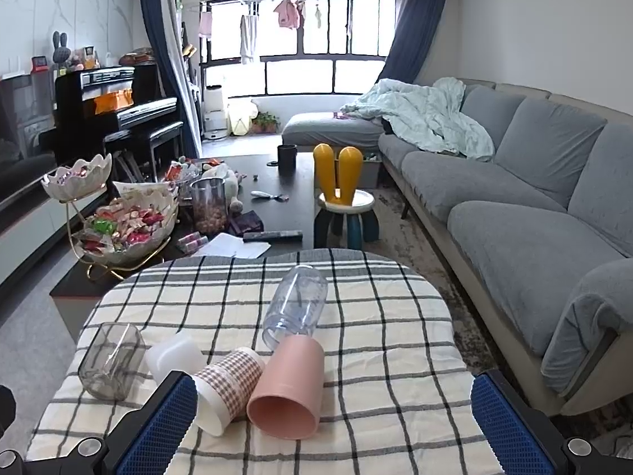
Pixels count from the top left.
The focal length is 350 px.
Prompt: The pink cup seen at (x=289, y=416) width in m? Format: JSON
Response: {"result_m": 0.07}

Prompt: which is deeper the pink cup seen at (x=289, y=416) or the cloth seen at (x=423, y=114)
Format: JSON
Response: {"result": "cloth"}

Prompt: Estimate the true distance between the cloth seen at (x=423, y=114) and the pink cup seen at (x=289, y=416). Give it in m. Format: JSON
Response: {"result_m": 2.38}

